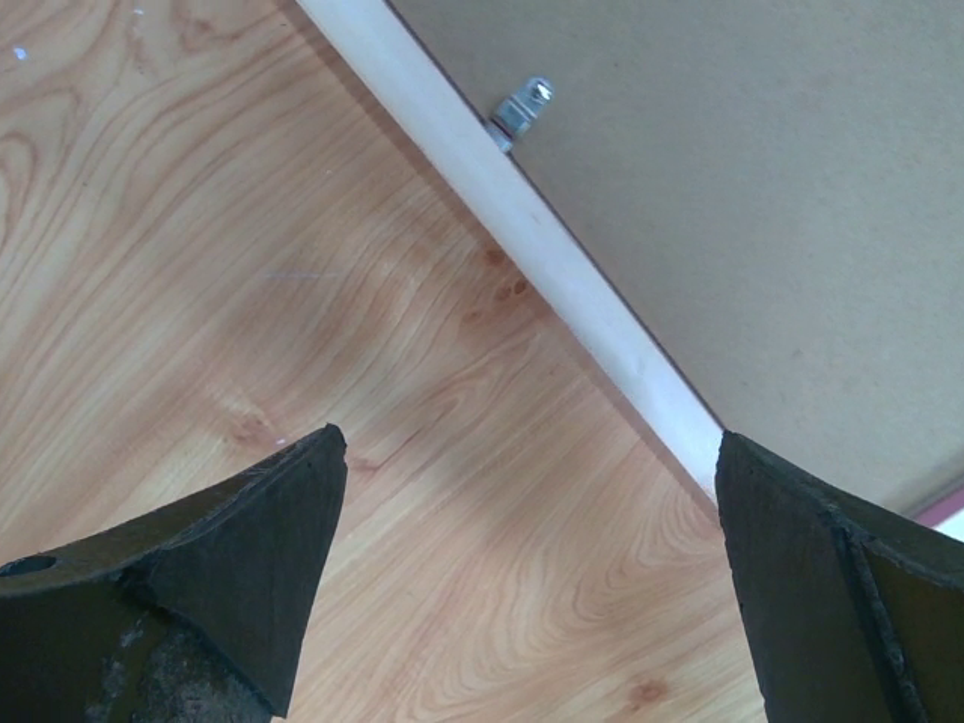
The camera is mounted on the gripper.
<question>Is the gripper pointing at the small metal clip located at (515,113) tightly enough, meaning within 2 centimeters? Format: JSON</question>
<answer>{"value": false}</answer>
